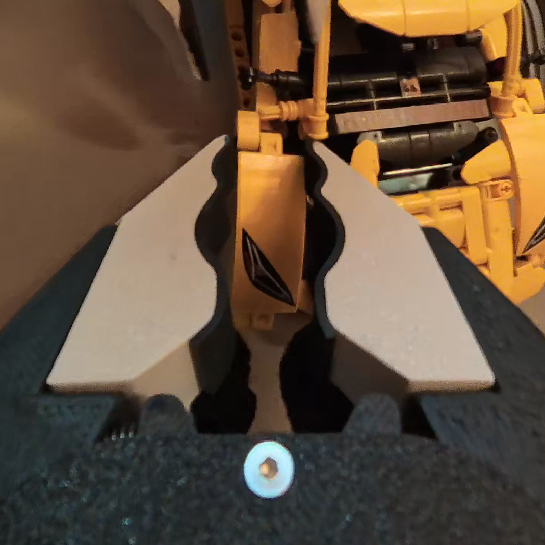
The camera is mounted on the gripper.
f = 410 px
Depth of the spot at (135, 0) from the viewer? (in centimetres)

~16.5 centimetres

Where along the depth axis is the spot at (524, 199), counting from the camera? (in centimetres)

~15.6 centimetres

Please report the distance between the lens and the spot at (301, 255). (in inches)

~5.7 inches

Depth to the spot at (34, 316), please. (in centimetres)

~7.7 centimetres

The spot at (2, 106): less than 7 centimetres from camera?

No

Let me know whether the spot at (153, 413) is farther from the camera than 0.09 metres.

No

